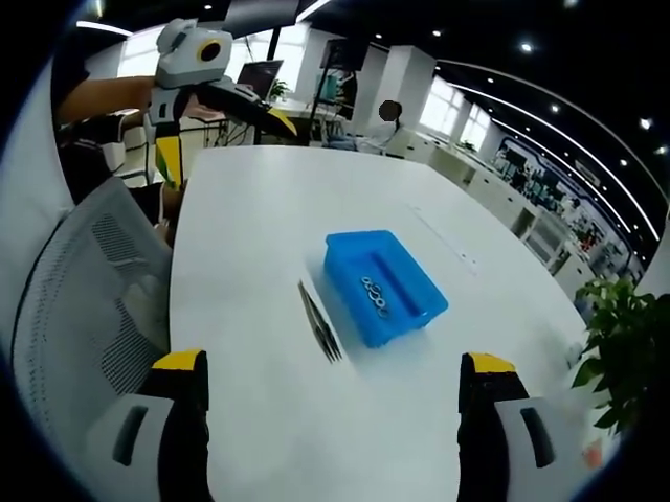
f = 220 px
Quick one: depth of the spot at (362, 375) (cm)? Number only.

23.1

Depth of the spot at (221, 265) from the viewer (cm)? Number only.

29.6

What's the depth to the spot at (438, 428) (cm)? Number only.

18.8

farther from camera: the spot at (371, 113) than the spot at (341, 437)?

Yep

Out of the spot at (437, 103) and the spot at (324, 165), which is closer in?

spot at (324, 165)

